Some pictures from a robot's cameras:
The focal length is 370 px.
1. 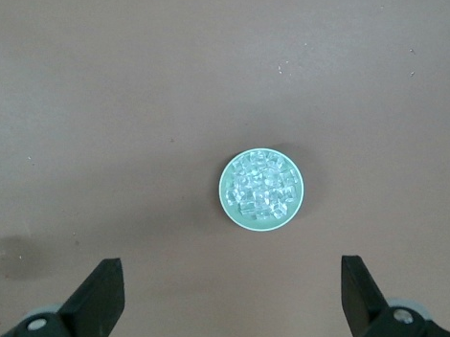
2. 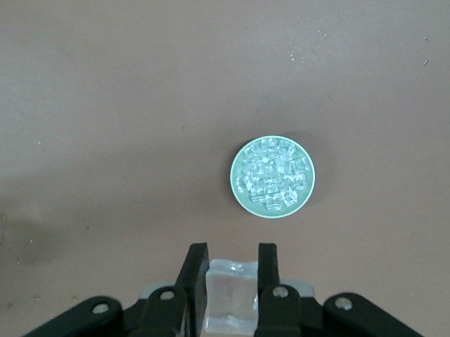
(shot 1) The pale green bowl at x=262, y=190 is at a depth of 606 millimetres.
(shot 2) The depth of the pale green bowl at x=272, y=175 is 605 millimetres.
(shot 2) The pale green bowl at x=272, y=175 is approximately 136 millimetres in width.
